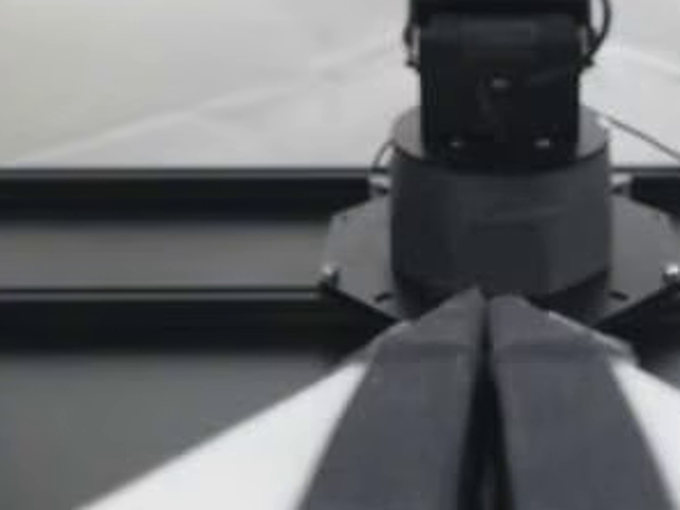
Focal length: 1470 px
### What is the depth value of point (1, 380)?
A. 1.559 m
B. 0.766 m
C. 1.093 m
B

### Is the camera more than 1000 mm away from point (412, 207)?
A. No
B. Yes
A

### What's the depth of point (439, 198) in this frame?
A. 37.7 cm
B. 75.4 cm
B

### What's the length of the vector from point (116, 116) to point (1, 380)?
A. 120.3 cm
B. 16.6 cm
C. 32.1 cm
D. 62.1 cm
C

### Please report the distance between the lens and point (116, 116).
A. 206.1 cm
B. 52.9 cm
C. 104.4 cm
C

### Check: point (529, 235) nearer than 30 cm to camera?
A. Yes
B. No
B

